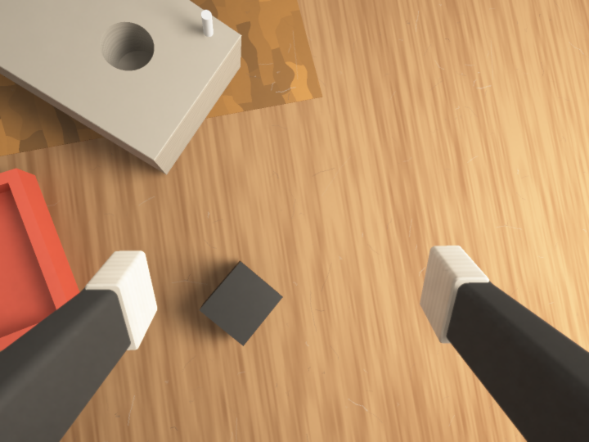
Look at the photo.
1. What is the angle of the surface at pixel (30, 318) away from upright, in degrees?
about 90 degrees
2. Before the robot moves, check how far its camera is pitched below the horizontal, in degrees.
about 79 degrees
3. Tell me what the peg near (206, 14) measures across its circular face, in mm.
about 7 millimeters
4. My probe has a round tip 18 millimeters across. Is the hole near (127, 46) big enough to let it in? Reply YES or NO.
YES
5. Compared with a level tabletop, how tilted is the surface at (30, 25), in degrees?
about 0 degrees
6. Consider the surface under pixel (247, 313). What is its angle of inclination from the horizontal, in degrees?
about 0 degrees
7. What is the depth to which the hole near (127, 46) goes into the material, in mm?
about 38 millimeters
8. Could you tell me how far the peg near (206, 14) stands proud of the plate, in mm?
about 21 millimeters
